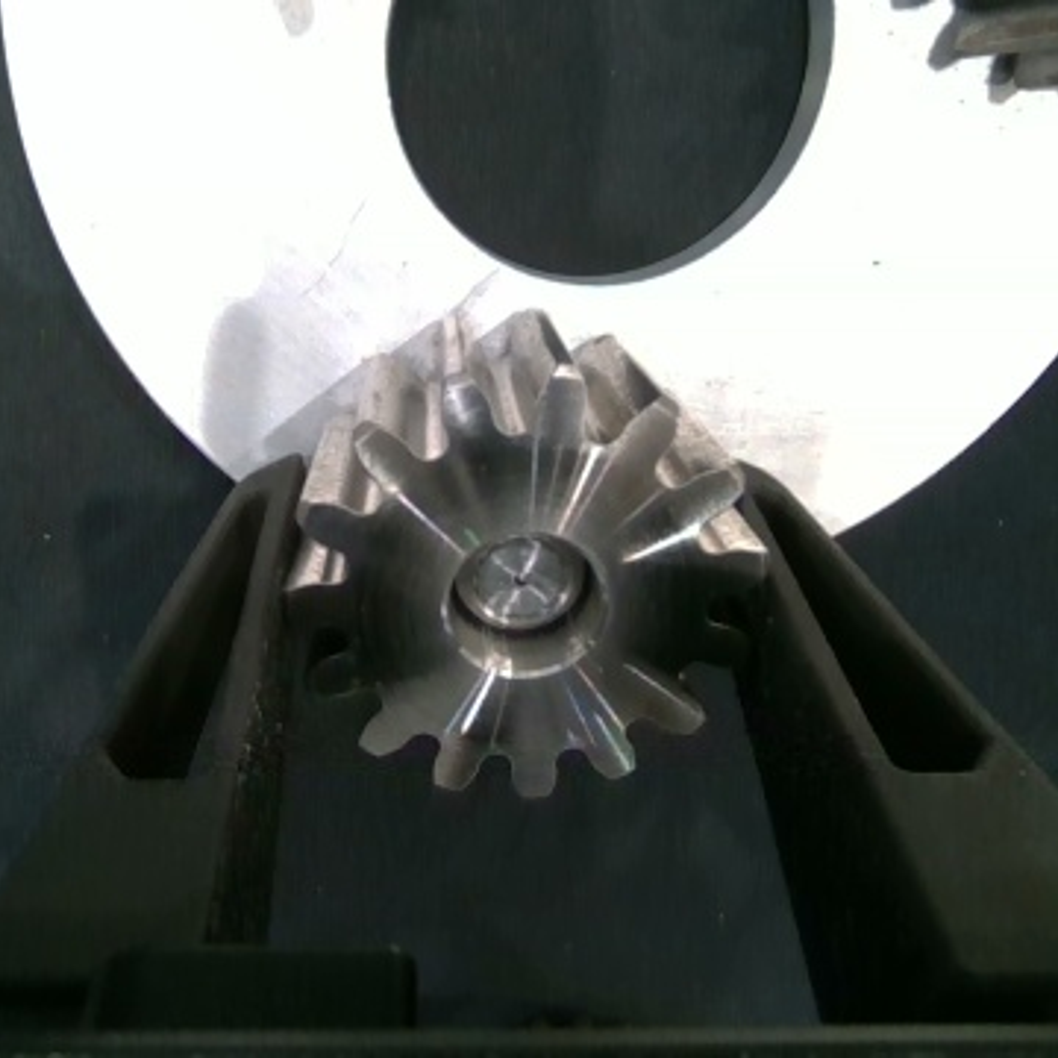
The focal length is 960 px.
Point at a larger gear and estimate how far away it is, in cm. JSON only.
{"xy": [521, 598], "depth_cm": 10.3}
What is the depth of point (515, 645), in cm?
10.3
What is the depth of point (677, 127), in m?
0.116
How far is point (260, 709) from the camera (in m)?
0.087
